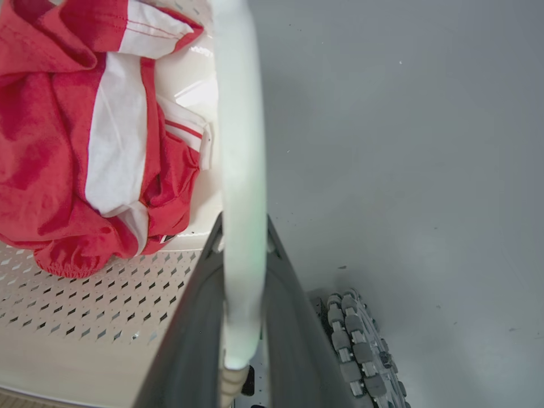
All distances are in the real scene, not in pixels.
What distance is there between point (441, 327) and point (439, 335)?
Roughly 0.006 m.

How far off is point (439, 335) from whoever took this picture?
Roughly 0.186 m.

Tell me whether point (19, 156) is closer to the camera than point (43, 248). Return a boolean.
True

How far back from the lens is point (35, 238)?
Roughly 0.176 m.

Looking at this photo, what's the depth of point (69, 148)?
Roughly 0.169 m.

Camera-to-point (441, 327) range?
Roughly 0.185 m.

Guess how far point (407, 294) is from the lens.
Roughly 0.181 m.

